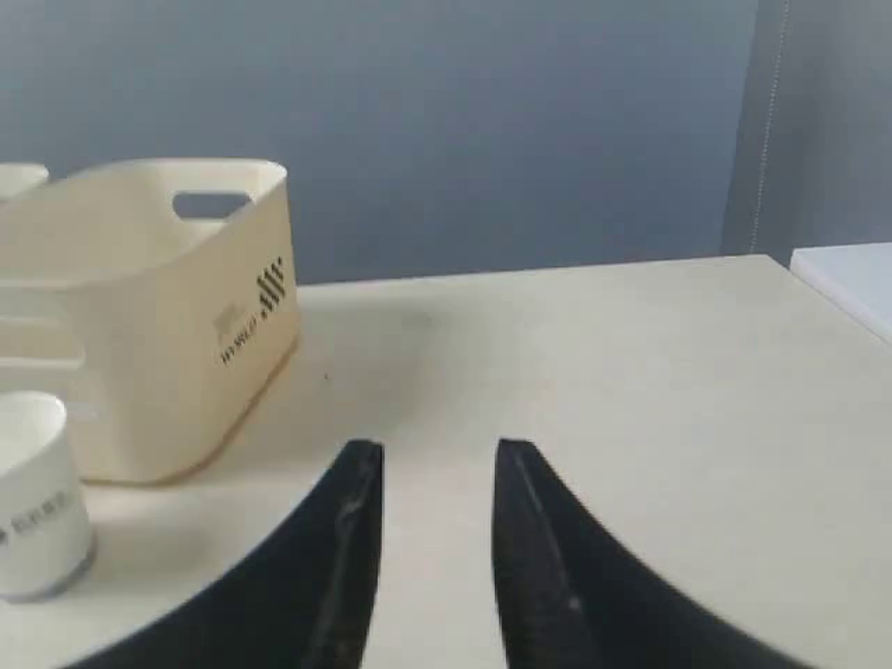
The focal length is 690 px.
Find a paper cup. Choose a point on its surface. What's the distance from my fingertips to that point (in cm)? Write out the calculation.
Where the fingertips would meet: at (441, 487), depth ≈ 12.0 cm
Paper cup: at (41, 494), depth ≈ 34.4 cm
Forward = object depth − fingertip depth = 34.4 − 12.0 = 22.4 cm
Right of the fingertips ≈ -19.9 cm
Down from the fingertips ≈ 6.2 cm
Distance = √(forward² + right² + down²) = √(22.4² + (-19.9)² + 6.2²) = 30.6 cm
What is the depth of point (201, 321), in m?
0.424
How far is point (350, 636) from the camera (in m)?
0.085
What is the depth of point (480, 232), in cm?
97.0
